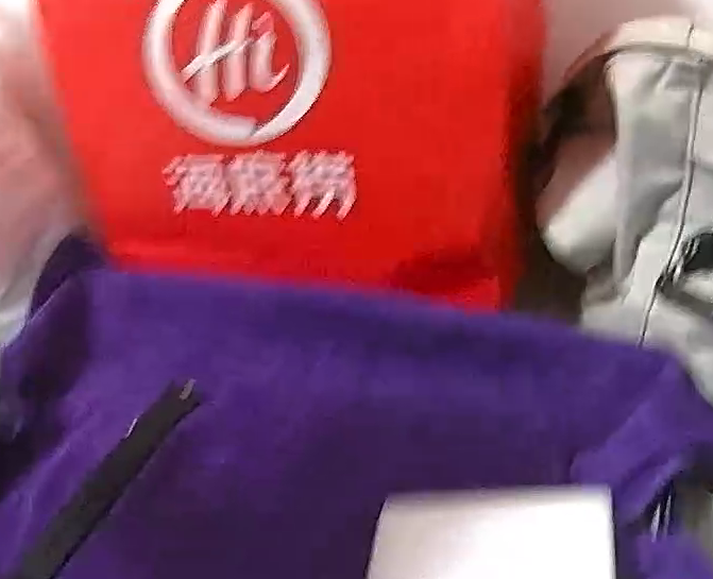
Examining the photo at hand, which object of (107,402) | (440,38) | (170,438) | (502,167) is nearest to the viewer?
(440,38)

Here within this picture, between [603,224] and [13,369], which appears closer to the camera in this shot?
[603,224]

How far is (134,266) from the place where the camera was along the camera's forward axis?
36.8 cm

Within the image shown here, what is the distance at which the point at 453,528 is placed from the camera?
201 mm

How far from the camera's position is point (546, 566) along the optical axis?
0.587 feet

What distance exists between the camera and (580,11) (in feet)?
1.07

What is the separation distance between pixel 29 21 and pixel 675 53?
0.43 m

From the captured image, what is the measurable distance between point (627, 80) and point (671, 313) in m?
0.10

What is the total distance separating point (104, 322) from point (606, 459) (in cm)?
27.5

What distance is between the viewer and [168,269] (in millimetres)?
358

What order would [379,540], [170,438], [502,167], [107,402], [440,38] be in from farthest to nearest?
[107,402] > [170,438] > [502,167] > [440,38] > [379,540]

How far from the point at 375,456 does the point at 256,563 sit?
7.0 centimetres

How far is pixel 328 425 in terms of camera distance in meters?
0.29

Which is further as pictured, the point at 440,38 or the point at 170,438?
the point at 170,438

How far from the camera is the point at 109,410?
1.039ft

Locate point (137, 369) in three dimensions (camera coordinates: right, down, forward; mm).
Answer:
(-118, 38, 338)

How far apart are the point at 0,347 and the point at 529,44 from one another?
337mm

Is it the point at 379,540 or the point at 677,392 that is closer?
the point at 379,540

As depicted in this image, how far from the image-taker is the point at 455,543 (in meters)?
0.20

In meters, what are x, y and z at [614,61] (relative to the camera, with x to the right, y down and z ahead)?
(0.105, -0.104, 0.254)

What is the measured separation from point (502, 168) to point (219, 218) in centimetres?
14.0

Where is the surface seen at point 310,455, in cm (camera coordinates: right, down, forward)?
(-2.0, 7.2, 27.9)

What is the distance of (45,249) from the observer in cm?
37.1
